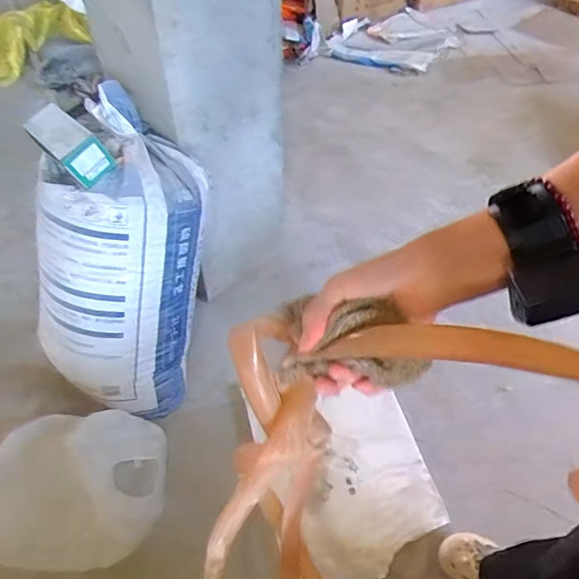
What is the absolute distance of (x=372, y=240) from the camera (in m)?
1.775

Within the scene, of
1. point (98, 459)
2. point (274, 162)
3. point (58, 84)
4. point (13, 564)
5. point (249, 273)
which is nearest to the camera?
point (13, 564)

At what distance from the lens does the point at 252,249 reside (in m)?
1.476

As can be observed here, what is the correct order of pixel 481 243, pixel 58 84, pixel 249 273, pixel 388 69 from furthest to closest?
pixel 388 69 > pixel 58 84 > pixel 249 273 > pixel 481 243

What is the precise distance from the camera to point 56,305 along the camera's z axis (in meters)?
1.055

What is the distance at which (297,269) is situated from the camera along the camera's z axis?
1588 millimetres

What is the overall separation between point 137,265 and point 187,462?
1.372 feet

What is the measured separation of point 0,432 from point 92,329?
388mm

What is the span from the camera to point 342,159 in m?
1.960

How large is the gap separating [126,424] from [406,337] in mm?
986

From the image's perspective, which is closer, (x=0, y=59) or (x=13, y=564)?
(x=13, y=564)

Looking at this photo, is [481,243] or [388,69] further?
[388,69]

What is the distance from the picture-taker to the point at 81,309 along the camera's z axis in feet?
3.409

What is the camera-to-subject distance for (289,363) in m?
0.364

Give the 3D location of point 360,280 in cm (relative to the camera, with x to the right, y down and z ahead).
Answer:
(4.9, -0.6, 34.7)

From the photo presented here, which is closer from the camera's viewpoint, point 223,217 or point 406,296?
point 406,296

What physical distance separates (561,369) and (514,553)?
847mm

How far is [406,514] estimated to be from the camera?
1090 mm

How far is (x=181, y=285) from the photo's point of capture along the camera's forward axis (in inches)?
44.40

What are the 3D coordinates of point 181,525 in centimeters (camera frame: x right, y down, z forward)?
(-21.5, 46.7, 99.6)

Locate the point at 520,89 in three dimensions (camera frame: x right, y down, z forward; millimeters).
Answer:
(1072, -931, 2336)

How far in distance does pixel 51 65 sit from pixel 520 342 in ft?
8.081

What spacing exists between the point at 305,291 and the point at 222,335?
316 mm
